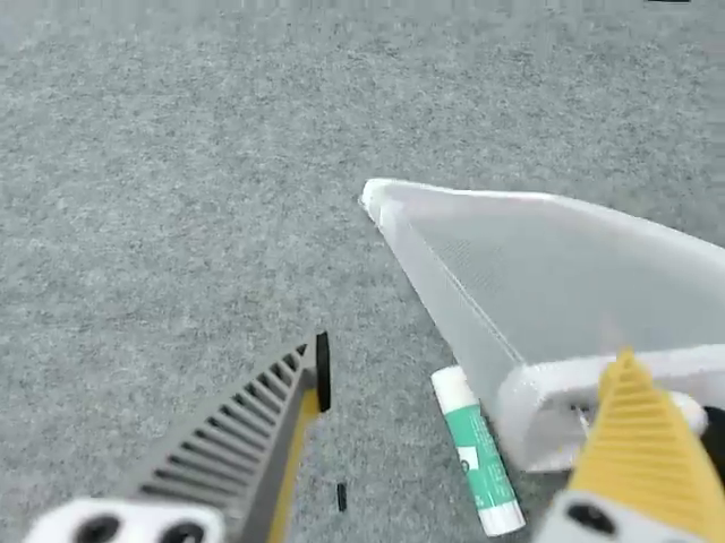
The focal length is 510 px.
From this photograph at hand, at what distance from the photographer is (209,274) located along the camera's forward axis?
311 mm

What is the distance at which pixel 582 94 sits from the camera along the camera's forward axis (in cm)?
38.5

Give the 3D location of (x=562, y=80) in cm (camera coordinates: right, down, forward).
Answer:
(16.0, -14.0, 39.0)

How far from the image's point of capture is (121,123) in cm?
35.7

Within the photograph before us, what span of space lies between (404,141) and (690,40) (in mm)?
262

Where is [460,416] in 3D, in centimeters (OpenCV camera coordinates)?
(5.7, 7.7, 26.5)

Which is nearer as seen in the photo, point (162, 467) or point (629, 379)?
point (162, 467)

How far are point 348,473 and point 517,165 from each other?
0.23 m

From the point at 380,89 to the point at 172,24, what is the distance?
6.69 inches

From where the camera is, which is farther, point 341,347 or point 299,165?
point 299,165

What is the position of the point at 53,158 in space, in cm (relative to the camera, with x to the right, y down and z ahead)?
(-19.5, -7.2, 34.2)

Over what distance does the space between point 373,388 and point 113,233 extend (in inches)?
7.30

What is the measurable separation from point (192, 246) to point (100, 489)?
0.14m

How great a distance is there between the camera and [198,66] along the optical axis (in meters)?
0.38

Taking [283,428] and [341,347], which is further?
[341,347]

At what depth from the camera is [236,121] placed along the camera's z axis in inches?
14.23

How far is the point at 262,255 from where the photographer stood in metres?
0.32

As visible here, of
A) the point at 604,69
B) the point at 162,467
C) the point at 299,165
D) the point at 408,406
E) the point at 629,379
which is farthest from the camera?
the point at 604,69

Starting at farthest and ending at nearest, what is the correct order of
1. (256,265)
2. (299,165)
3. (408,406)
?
(299,165)
(256,265)
(408,406)

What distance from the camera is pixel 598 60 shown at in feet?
1.32

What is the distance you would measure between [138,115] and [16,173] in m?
0.09

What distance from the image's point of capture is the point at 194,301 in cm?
30.3

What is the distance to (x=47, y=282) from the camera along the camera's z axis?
305 mm
